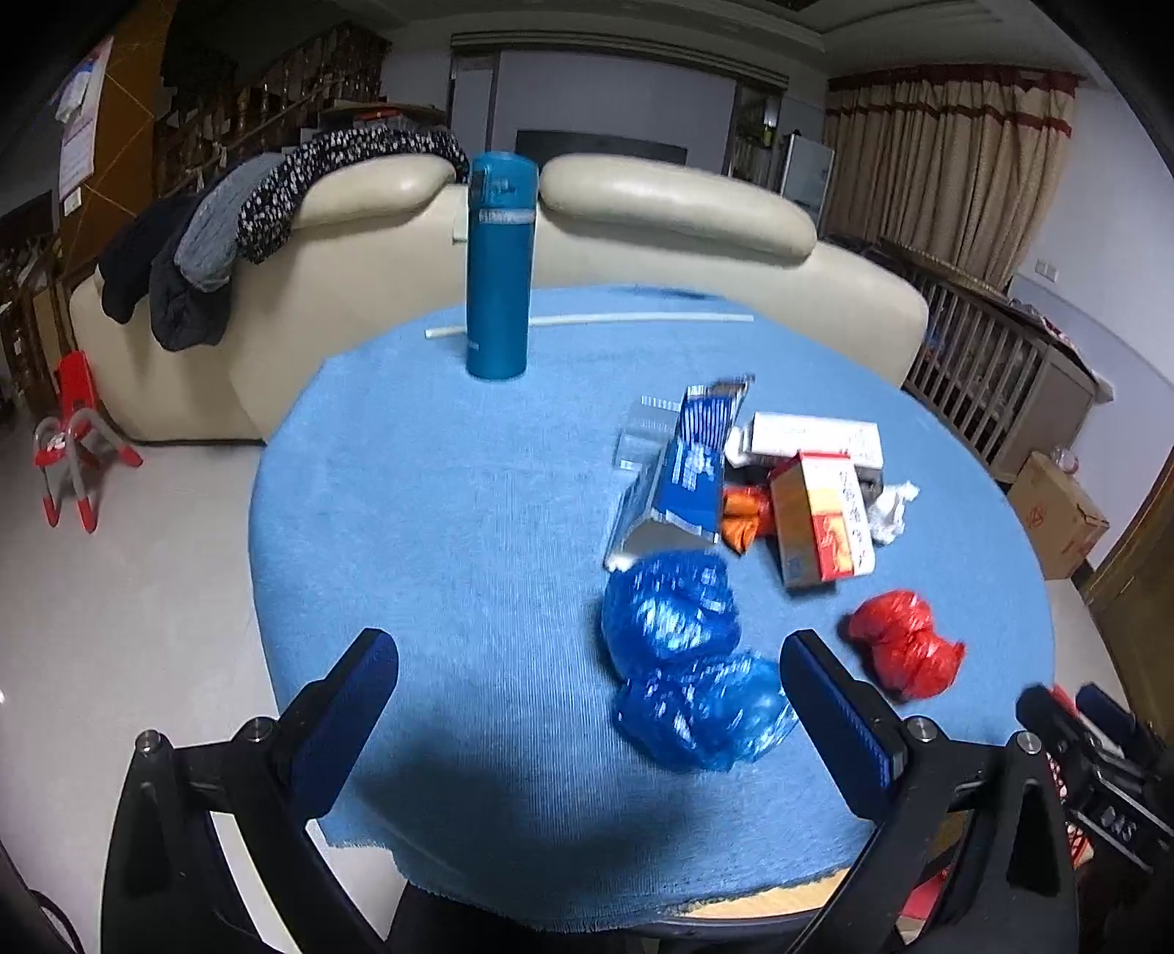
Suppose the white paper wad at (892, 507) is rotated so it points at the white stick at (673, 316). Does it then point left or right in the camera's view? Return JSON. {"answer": "left"}
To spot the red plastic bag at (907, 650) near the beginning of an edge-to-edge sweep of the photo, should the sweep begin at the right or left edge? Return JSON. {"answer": "right"}
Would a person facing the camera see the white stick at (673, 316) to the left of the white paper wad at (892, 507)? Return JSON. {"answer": "no"}
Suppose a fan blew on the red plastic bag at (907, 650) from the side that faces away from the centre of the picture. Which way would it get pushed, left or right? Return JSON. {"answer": "left"}
